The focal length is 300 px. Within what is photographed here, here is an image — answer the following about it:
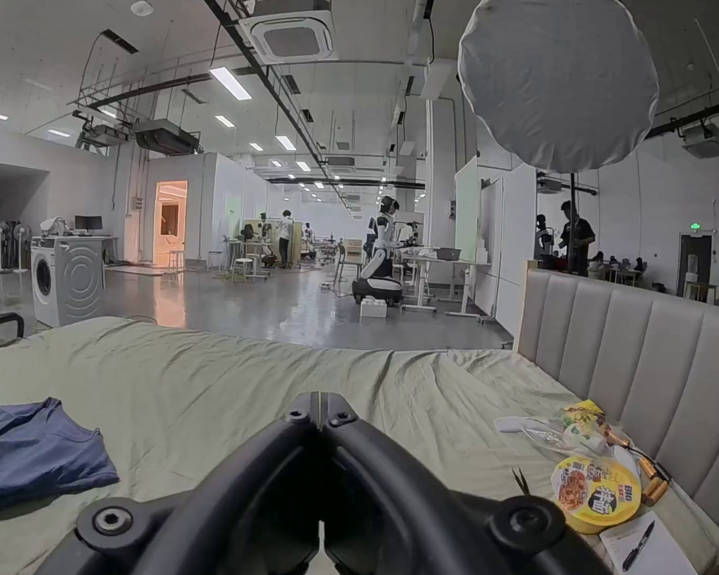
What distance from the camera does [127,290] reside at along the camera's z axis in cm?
385.3

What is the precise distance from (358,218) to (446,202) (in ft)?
7.806

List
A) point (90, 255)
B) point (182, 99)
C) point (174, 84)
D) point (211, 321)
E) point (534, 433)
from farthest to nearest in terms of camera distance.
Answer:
point (182, 99) → point (174, 84) → point (211, 321) → point (90, 255) → point (534, 433)

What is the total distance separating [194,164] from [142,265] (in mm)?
2896

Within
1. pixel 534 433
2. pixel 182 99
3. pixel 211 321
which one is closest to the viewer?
pixel 534 433

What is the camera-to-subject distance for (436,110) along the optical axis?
221.55 inches

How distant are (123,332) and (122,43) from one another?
281.49 inches

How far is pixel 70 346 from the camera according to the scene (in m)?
0.733

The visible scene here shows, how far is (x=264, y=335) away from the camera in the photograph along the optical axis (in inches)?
109.36

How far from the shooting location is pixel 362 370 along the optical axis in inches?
38.14

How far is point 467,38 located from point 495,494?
54.35 inches

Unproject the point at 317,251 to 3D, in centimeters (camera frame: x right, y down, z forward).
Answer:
(-103.0, -88.2, 739.5)

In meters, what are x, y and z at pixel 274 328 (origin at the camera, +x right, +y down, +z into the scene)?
(-0.875, 0.432, 3.023)

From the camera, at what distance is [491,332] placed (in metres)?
3.219

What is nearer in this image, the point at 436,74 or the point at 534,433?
the point at 534,433

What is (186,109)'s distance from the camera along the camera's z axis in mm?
6000

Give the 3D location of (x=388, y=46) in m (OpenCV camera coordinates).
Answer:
(0.773, -4.987, 4.982)

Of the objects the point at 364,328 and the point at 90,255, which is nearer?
the point at 90,255

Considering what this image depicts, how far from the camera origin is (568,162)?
1019 millimetres

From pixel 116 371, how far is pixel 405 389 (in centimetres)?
87.1

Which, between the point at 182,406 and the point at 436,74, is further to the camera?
the point at 436,74

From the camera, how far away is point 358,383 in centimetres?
87.6

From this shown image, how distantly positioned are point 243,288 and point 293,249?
2.486 m
